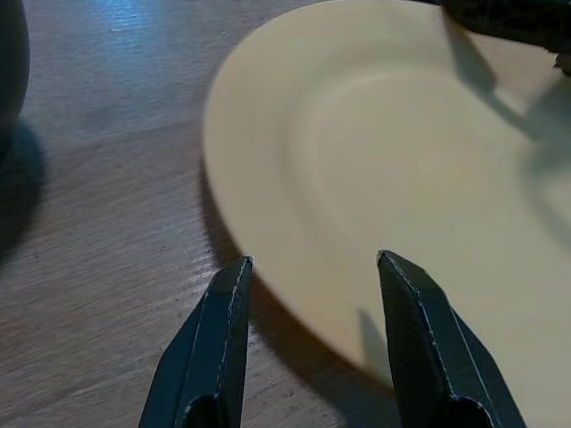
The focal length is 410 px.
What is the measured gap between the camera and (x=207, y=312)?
3.20 inches

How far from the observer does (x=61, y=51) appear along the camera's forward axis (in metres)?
0.175

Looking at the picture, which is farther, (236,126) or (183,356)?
(236,126)

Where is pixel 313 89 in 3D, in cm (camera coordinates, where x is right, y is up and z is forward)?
(1.2, 5.4, 17.8)

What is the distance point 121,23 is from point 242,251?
0.139m

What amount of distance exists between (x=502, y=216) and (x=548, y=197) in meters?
0.026

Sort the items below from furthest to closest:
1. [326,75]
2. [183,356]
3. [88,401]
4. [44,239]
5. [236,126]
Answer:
[326,75], [236,126], [44,239], [88,401], [183,356]

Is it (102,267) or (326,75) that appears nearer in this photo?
(102,267)

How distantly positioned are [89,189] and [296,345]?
0.088 metres

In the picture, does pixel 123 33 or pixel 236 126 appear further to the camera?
pixel 123 33

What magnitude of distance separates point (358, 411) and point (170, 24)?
185 mm

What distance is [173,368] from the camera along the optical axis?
0.070m

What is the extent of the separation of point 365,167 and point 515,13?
0.122 m

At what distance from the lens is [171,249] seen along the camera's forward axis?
0.137 m

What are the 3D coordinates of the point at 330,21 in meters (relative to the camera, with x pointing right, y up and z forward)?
(0.022, 0.091, 0.194)

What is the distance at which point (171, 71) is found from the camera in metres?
0.179

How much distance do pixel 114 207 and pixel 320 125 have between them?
3.38 inches

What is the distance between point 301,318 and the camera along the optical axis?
4.46 inches

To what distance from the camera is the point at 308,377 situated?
0.397 feet

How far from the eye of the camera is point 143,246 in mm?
136

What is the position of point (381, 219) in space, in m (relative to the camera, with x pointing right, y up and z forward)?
(0.035, -0.002, 0.150)

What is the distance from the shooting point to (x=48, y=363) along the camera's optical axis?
0.113 metres

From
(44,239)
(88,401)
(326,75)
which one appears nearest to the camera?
(88,401)
